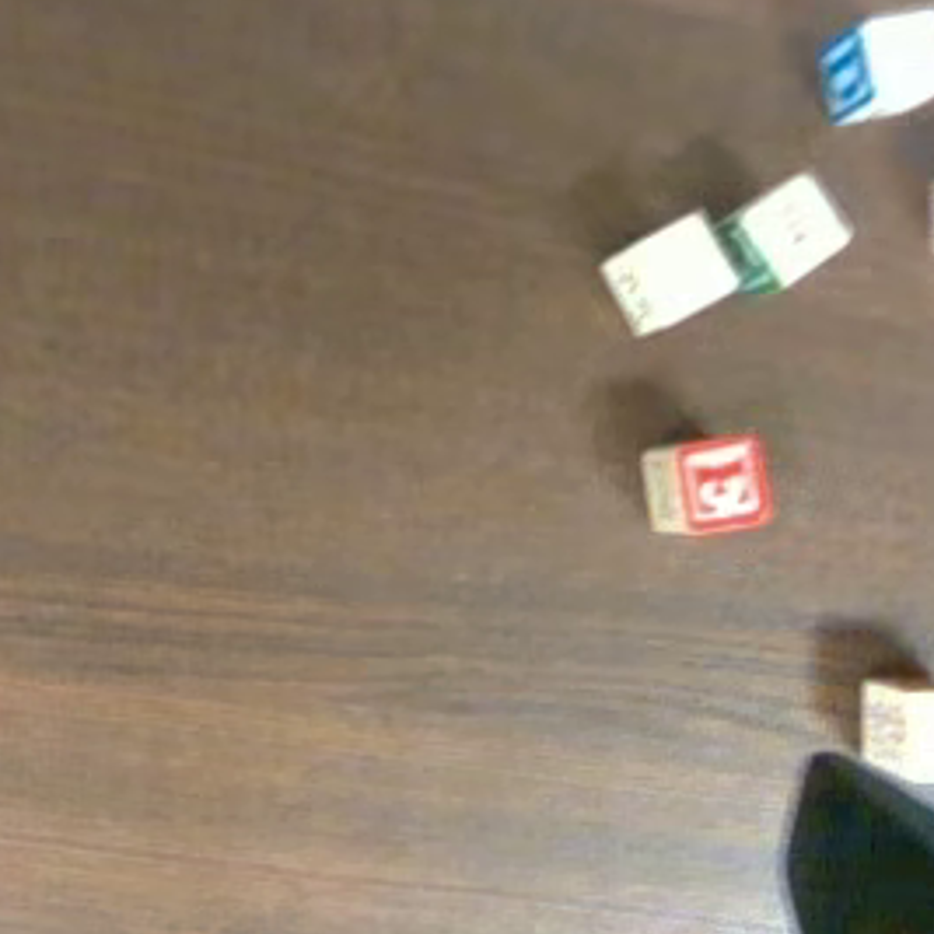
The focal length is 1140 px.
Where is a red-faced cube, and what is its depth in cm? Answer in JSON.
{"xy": [704, 473], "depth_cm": 39.2}
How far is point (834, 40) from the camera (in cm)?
42.5
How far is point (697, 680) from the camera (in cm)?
41.9
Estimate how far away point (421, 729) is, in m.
0.408
